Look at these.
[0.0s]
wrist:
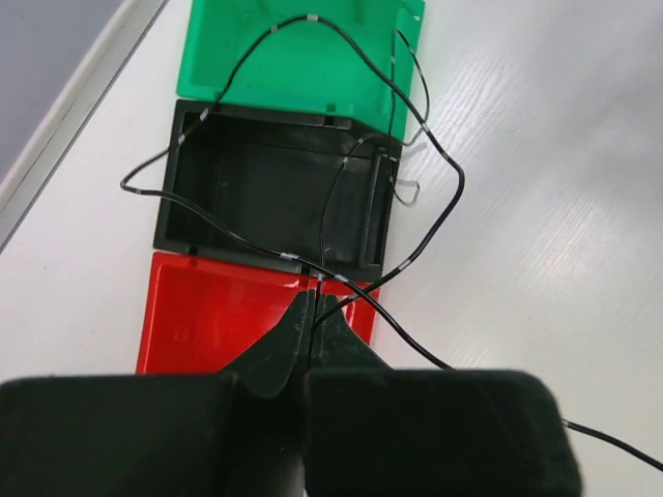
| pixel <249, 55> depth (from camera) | 14.6 inches |
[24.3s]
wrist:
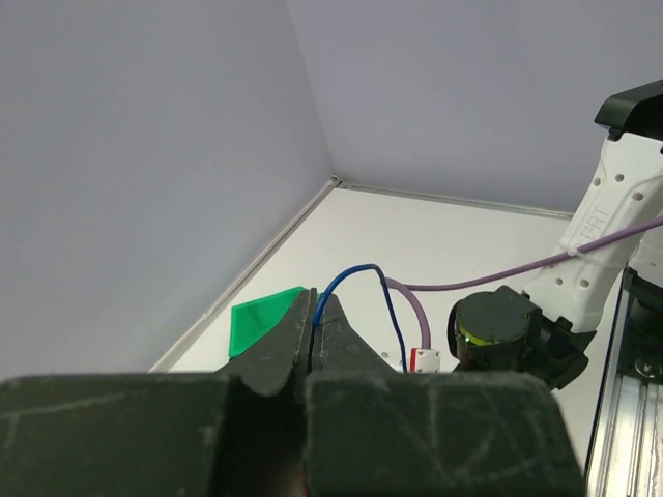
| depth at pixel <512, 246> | 32.2 inches |
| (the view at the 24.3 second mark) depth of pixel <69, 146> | 23.9 inches |
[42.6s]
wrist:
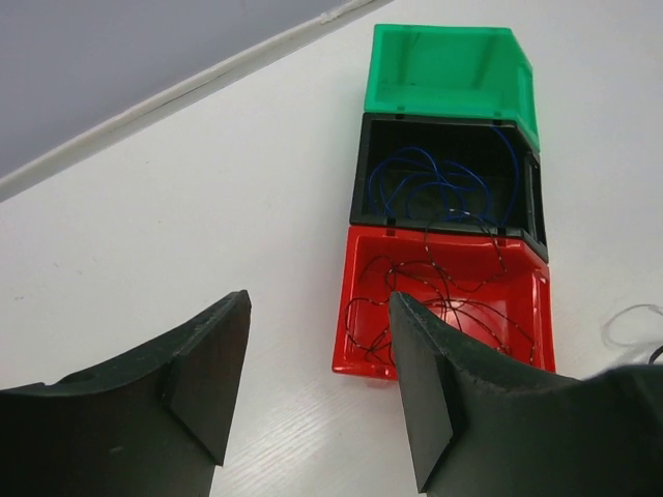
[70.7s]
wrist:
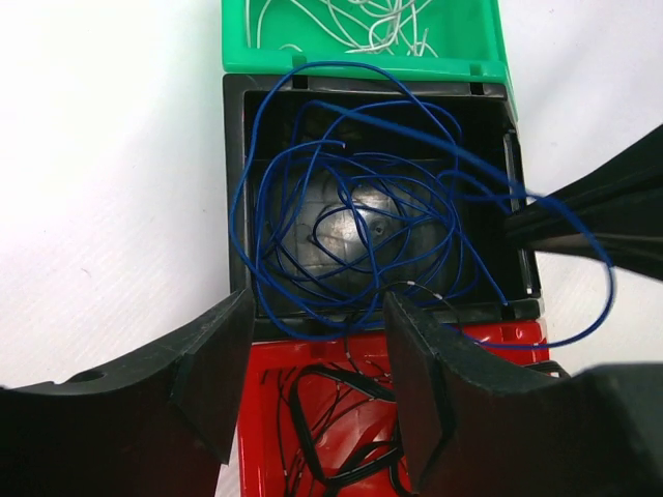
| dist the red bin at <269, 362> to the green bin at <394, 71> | 5.9 inches |
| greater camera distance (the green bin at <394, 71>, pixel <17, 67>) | pixel <17, 67> |
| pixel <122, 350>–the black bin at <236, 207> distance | 4.8 inches |
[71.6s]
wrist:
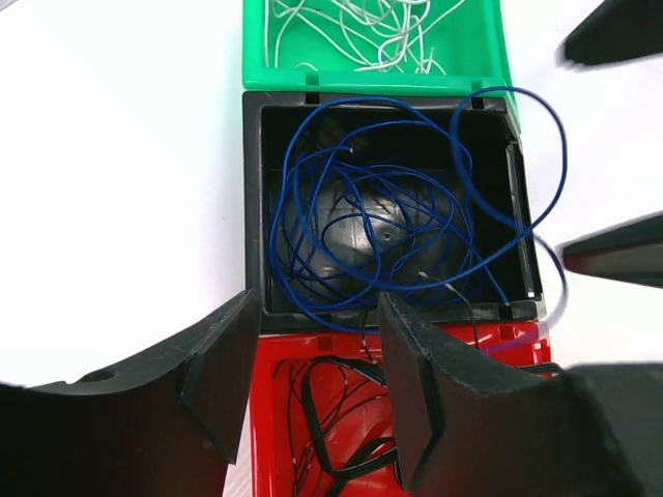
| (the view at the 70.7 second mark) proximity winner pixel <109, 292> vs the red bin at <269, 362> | the red bin at <269, 362> |
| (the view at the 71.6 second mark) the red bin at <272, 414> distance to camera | 7.0 inches |
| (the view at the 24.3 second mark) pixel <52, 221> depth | 24.0 inches |
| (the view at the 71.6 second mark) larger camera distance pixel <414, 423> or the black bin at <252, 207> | the black bin at <252, 207> |
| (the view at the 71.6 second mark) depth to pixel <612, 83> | 13.0 inches |
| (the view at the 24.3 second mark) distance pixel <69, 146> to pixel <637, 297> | 33.4 inches |
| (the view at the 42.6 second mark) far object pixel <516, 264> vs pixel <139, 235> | pixel <139, 235> |
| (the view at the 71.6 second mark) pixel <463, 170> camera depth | 10.5 inches |
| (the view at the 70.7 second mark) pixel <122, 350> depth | 9.0 inches |
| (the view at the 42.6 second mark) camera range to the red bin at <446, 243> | 13.1 inches |
